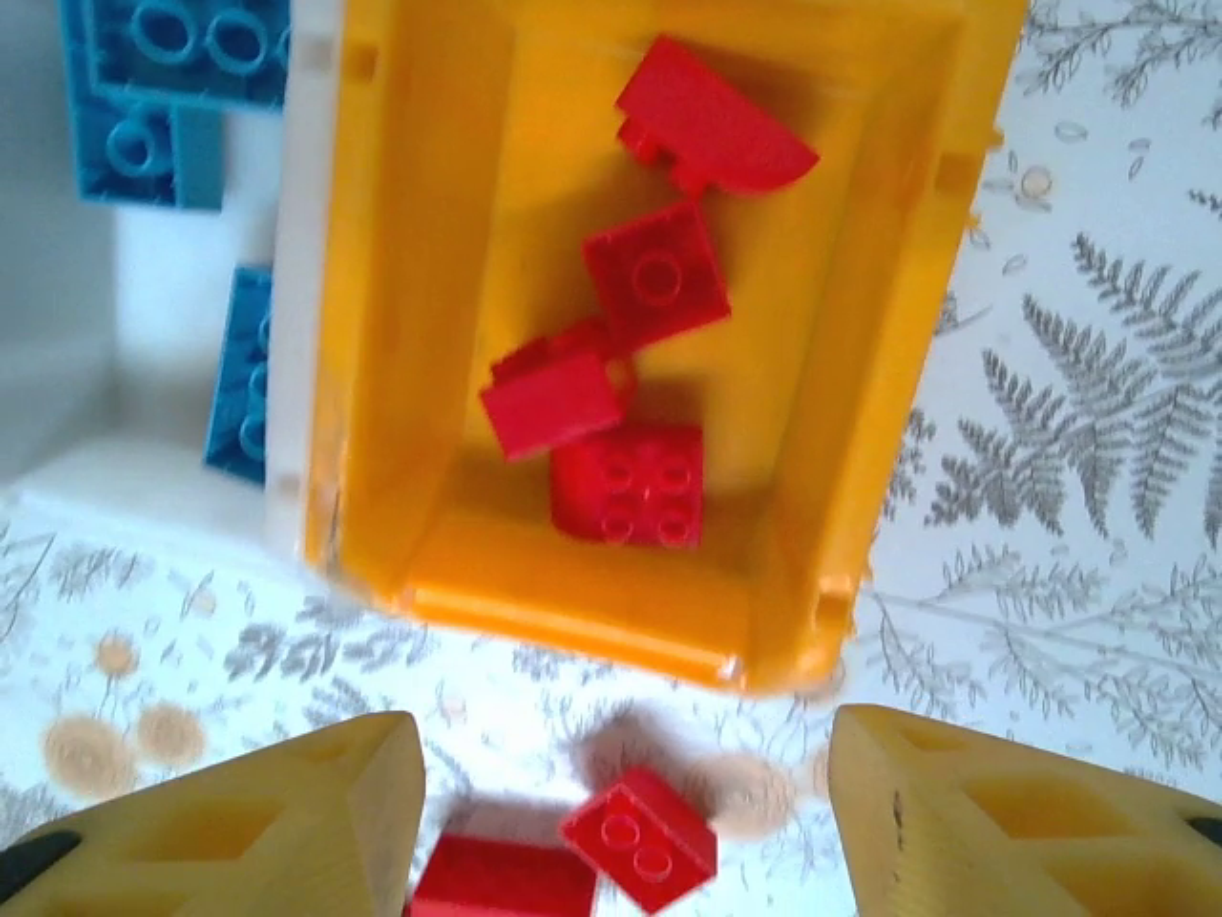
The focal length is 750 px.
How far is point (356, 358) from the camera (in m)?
0.154
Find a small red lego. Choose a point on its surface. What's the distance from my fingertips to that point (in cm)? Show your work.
Where the fingertips would meet: pixel (626, 742), depth ≈ 9.3 cm
Small red lego: pixel (638, 831), depth ≈ 24.9 cm
Ahead = object depth - fingertip depth = 24.9 - 9.3 = 15.6 cm
Right of the fingertips ≈ 0.6 cm
Down from the fingertips ≈ 9.0 cm
Total distance = sqrt(ahead^2 + right^2 + down^2) = sqrt(15.6^2 + 0.6^2 + 9.0^2) = 18.0 cm
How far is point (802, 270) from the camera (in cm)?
21.1
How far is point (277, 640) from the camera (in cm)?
27.3
